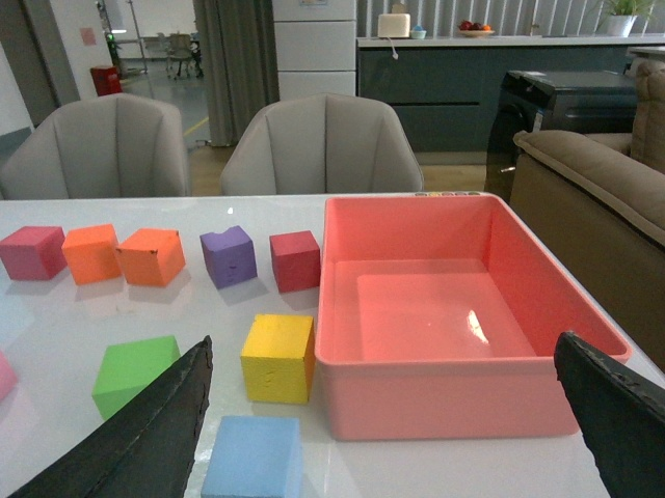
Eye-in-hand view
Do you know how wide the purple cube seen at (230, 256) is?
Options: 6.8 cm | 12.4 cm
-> 6.8 cm
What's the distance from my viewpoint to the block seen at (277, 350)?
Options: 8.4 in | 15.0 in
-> 15.0 in
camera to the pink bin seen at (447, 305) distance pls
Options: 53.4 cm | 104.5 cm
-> 53.4 cm
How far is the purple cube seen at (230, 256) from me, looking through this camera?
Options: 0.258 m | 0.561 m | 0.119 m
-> 0.561 m
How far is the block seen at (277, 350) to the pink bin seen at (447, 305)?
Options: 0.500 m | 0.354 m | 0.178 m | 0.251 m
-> 0.251 m
